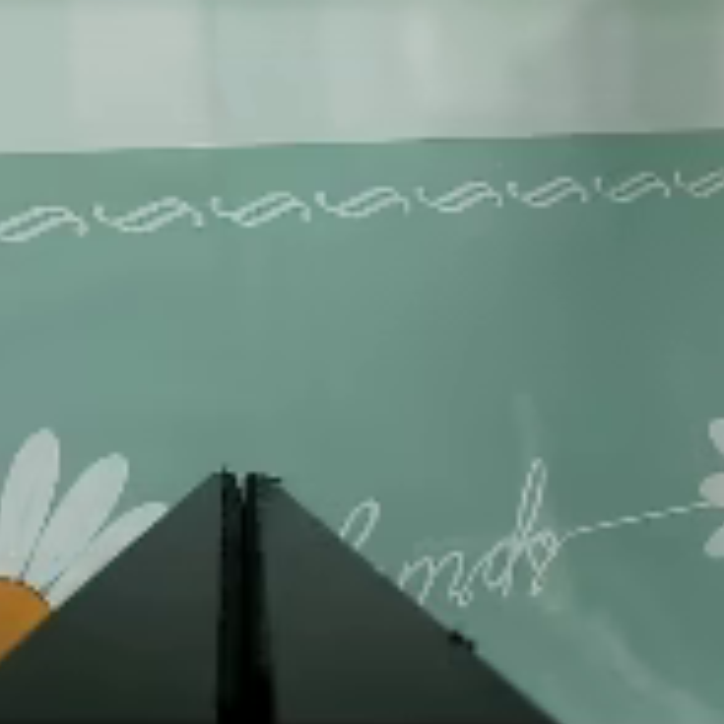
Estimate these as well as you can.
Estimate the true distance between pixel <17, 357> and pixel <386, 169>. 12.6 centimetres
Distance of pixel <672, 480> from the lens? 42.4 centimetres
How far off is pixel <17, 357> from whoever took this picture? 31.0 centimetres
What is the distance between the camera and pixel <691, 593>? 43.1 centimetres
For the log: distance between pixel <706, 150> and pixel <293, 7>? 16.5 centimetres
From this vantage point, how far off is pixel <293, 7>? 34.3 centimetres
